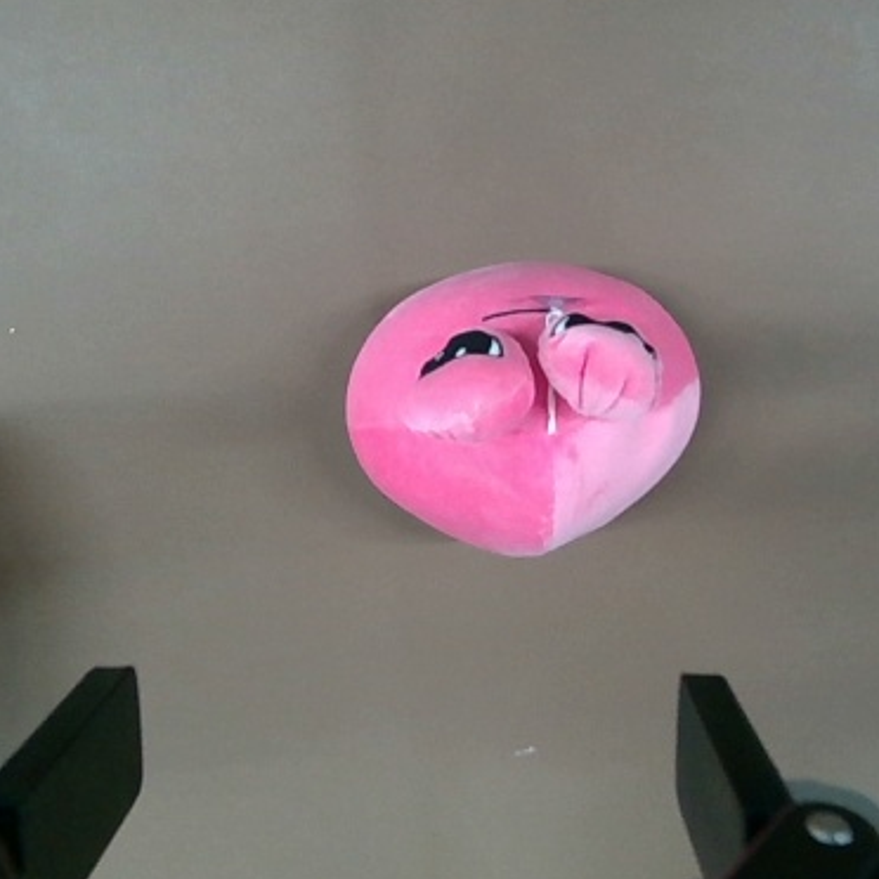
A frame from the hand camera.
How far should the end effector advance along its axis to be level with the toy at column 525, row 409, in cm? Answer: 22.1
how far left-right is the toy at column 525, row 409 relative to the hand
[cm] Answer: 3.3 to the right
